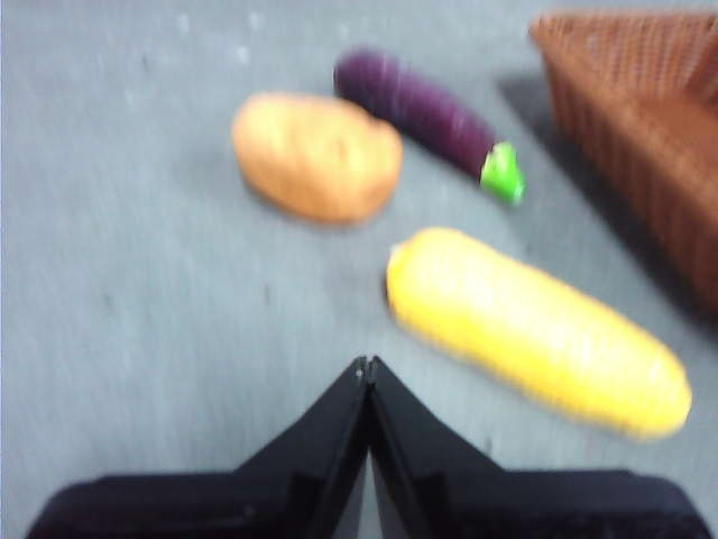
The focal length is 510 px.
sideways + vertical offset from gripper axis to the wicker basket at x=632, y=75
right by 21.1 cm, up by 7.4 cm
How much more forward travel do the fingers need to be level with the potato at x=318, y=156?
14.3 cm
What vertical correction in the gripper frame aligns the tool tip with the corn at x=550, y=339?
down by 2.7 cm
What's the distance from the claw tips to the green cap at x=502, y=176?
21.6 cm
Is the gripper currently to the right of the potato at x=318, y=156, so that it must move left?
yes
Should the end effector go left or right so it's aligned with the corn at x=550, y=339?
right
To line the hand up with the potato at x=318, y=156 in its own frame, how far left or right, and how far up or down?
left by 2.5 cm, up by 3.6 cm
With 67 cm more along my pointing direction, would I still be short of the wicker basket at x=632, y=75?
no
